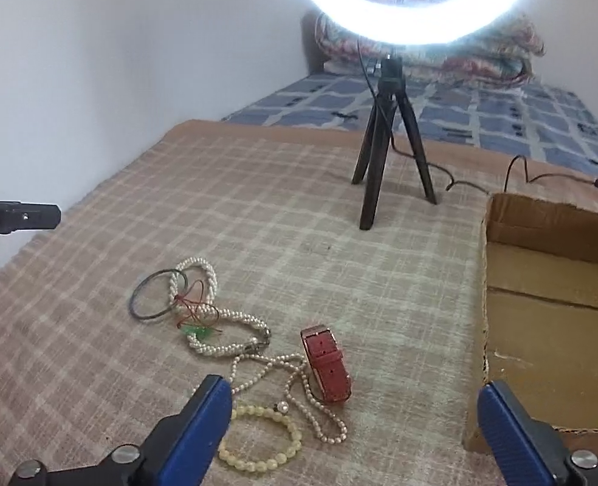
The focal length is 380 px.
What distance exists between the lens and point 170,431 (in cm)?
7.9

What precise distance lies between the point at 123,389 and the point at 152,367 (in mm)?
35

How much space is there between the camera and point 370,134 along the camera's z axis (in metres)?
0.461

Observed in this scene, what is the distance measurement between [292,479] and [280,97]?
3.320 feet

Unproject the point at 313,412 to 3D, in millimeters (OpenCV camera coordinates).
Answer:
(9, 125, 256)

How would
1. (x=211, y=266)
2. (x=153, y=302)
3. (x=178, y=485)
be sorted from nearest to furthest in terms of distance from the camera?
(x=178, y=485) < (x=153, y=302) < (x=211, y=266)

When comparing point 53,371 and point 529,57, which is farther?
point 529,57

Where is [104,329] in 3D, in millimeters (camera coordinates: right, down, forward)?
(-206, 84, 346)

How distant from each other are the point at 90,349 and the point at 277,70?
1006mm

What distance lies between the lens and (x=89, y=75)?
544mm

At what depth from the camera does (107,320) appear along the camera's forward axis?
1.165 feet

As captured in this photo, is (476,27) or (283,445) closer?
(283,445)

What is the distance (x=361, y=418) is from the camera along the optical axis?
246 millimetres

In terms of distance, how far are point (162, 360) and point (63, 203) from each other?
0.435 meters

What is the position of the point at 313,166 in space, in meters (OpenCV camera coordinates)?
(0.022, -0.119, 0.577)

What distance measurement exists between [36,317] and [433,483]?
449 millimetres

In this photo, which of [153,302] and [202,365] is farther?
[153,302]

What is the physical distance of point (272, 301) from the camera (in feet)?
1.149

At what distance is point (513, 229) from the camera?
14.16 inches

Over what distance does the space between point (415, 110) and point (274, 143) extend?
40.3 centimetres

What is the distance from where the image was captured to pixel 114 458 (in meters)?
0.067

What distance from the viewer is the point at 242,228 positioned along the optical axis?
0.455 m

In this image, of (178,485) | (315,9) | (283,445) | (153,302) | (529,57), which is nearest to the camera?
(178,485)
